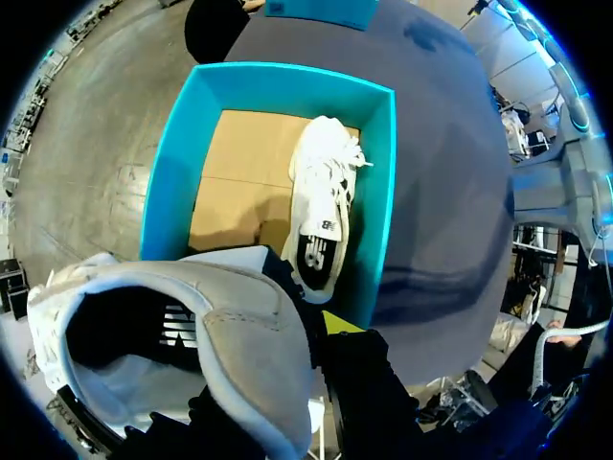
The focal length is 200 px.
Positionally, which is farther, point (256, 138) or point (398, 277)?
point (398, 277)

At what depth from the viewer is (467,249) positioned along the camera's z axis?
1.290 ft

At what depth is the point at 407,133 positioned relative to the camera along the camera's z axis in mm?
368

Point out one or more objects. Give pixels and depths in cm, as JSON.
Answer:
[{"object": "box", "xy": [173, 183], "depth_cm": 24.4}]

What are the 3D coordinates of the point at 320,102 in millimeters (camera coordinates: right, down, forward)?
(26, -220, 283)

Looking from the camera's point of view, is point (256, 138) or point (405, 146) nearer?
point (256, 138)

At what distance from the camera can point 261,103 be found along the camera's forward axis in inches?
11.92

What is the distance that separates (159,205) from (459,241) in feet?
1.97

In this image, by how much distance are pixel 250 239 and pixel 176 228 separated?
12.9cm

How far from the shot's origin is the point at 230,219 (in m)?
0.34

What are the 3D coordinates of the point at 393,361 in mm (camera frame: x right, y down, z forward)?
(212, 304, 383)

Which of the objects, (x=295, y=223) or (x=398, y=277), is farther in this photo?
(x=398, y=277)

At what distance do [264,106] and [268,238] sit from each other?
0.24m

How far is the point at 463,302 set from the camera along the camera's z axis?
399 mm

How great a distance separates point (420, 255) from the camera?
1.239 ft

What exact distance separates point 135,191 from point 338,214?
1.36 metres

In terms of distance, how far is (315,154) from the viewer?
26.3 centimetres

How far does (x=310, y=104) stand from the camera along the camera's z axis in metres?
0.30
